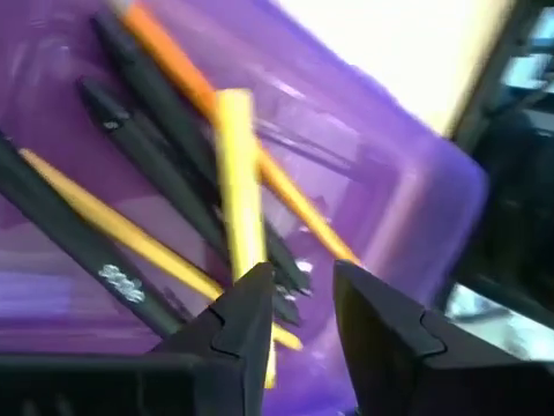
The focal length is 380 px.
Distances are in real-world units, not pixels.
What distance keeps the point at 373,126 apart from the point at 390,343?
0.440 ft

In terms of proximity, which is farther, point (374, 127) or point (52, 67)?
point (374, 127)

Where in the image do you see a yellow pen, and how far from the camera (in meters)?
(239, 186), 0.118 meters

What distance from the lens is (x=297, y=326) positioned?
200 mm

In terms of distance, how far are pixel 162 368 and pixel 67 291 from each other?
0.330 ft

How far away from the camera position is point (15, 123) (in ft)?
0.30

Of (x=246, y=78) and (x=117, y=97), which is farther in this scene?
(x=246, y=78)

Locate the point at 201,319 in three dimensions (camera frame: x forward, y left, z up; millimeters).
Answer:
(69, 14, -21)

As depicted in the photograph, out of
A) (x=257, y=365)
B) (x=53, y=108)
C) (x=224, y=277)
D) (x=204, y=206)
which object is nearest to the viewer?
(x=257, y=365)

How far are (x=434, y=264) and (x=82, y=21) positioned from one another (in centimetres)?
19.4

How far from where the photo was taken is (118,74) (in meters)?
0.10

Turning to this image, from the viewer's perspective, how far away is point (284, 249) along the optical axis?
16.1 cm

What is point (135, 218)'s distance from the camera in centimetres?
12.2

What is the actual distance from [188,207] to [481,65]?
0.20 metres

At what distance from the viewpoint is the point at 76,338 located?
0.12 meters

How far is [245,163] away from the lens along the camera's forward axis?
117mm

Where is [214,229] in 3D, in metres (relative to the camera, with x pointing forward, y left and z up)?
(0.130, 0.022, -0.007)

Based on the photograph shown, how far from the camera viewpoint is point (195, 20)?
0.11 metres
